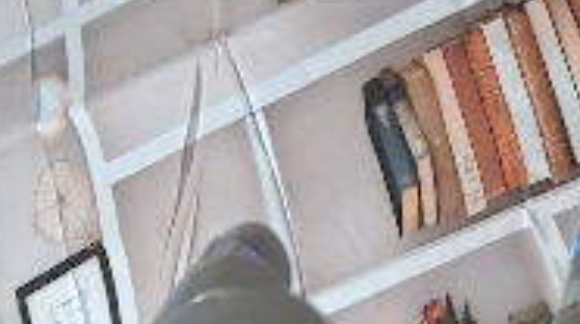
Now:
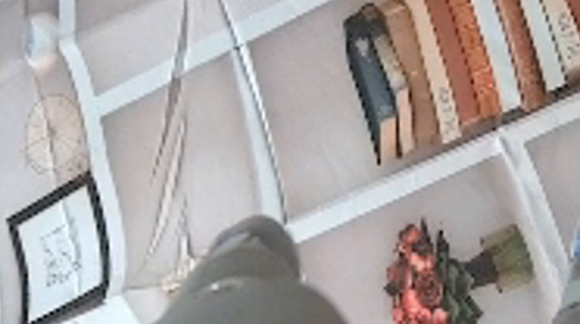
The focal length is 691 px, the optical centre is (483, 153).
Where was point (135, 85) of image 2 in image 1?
[147, 152]
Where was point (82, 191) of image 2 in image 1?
[93, 262]
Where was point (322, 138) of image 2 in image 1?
[342, 209]
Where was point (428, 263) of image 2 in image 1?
out of view
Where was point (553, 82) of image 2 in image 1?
out of view
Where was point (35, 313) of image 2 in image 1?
out of view
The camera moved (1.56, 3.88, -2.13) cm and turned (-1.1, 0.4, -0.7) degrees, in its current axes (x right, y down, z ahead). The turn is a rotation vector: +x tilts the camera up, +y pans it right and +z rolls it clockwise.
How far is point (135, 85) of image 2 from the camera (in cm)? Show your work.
In image 1: (147, 152)
Lens distortion: small, but non-square pixels can throw off triangulation
Estimated depth ≈ 61.2 cm
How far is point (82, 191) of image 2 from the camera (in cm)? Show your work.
In image 1: (93, 262)
Lens distortion: small, but non-square pixels can throw off triangulation
Estimated depth ≈ 61.1 cm
